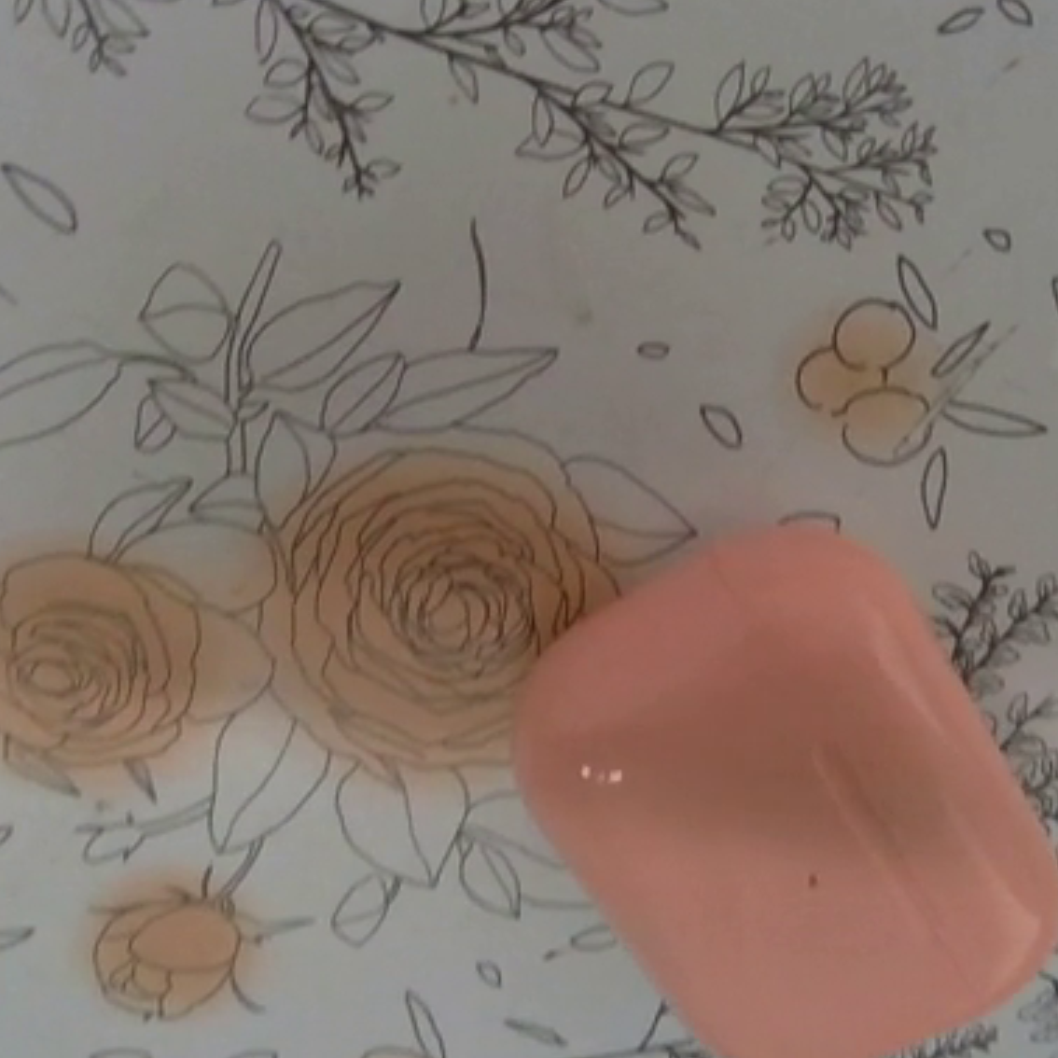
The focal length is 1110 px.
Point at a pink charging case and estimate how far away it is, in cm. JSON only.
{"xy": [759, 765], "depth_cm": 10.2}
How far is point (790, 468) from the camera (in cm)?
11.7
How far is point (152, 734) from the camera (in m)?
0.12
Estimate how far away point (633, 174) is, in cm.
10.9
